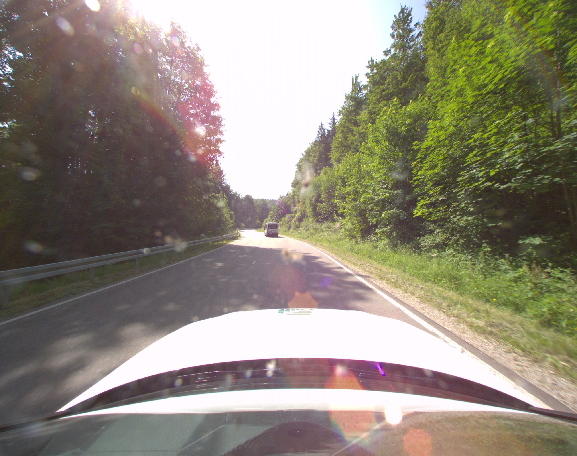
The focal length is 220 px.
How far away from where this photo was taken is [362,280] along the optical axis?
617 cm

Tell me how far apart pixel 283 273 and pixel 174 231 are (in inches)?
595

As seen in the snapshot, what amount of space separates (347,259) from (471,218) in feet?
15.9

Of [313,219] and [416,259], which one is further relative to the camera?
[313,219]

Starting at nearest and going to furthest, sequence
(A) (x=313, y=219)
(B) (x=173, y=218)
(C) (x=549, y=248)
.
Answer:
1. (C) (x=549, y=248)
2. (B) (x=173, y=218)
3. (A) (x=313, y=219)

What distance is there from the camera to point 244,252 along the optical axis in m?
14.1

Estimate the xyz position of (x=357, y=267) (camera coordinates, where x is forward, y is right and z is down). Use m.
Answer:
(8.06, 2.44, 1.51)

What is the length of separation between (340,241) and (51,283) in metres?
18.2

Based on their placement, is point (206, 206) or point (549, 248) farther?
point (206, 206)

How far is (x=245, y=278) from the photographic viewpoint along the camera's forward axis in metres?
6.69

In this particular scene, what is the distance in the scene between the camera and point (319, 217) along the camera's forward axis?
3795 centimetres

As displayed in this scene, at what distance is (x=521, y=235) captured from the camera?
624 cm

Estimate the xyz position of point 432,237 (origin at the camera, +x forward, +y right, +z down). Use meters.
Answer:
(9.38, 6.09, 0.44)

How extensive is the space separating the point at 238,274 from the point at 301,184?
2766 inches

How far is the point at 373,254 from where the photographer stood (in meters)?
11.8

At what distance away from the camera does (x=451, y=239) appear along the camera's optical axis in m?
8.61

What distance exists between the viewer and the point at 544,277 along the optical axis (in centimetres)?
501

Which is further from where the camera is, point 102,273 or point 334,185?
point 334,185

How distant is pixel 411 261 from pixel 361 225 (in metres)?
9.11

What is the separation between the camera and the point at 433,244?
930 cm

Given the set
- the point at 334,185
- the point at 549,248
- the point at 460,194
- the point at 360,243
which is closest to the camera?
the point at 549,248

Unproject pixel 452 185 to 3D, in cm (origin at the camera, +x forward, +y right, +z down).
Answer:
(711, 526, -133)

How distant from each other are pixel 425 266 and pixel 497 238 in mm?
2162
